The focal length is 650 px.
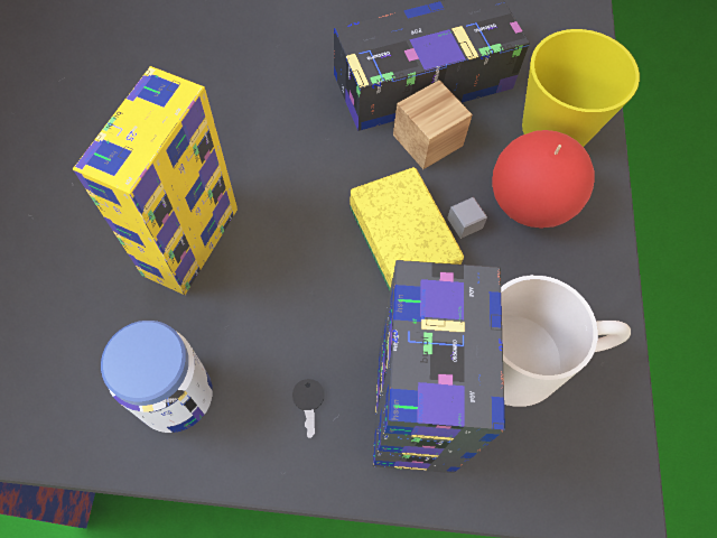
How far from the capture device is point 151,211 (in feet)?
1.430

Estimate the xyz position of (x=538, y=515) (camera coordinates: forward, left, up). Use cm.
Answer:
(48.6, -13.2, -18.1)

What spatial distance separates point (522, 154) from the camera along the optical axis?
536 mm

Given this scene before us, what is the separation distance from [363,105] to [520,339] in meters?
0.248

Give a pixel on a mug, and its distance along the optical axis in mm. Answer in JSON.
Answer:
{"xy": [548, 336], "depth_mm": 541}

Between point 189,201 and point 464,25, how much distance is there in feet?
1.005

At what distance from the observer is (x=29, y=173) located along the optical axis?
0.596 metres

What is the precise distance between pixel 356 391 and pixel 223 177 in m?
0.203

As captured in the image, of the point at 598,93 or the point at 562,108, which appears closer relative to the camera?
the point at 562,108

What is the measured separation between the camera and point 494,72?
618 millimetres

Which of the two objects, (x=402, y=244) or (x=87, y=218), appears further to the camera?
(x=87, y=218)

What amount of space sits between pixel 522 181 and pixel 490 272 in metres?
0.175

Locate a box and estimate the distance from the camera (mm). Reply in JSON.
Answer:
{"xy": [439, 367], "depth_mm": 358}

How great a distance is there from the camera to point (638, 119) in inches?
67.74

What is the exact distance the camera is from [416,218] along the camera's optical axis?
1.817 feet

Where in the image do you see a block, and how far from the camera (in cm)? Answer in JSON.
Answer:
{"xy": [466, 218], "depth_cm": 56.4}

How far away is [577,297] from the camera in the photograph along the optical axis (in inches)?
18.71

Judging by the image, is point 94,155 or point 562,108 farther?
point 562,108

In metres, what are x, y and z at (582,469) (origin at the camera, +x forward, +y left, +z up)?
(0.501, -0.169, -0.151)

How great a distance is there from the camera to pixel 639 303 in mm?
560
